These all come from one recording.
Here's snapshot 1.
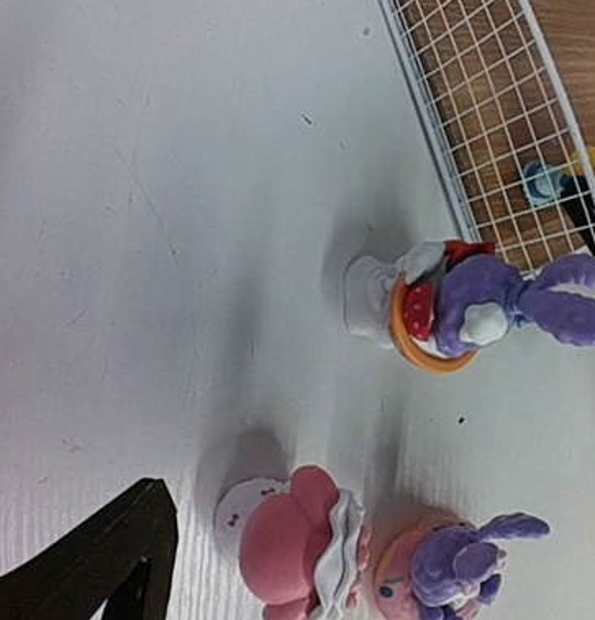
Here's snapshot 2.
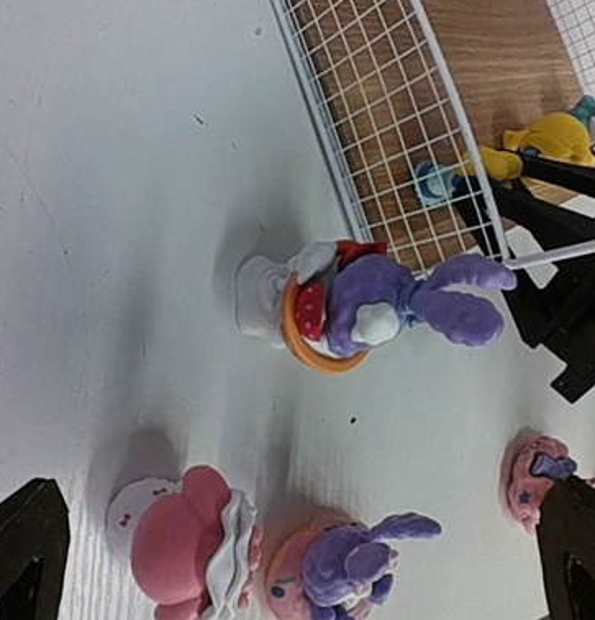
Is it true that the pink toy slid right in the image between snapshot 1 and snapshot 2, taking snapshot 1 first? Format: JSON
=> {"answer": "no"}
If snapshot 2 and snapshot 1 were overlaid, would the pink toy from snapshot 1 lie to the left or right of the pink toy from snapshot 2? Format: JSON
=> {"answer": "right"}
